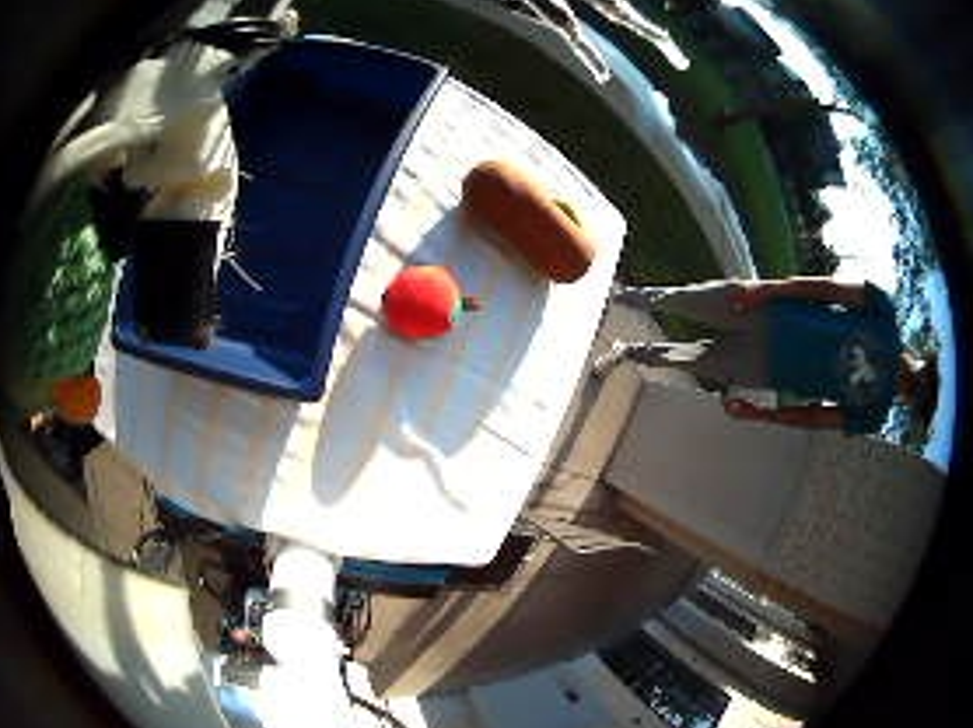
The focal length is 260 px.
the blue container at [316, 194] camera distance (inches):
9.5
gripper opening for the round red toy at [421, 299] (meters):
0.084
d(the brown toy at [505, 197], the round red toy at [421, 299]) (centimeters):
15.4
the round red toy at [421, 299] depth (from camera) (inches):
9.8
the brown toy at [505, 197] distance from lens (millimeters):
261
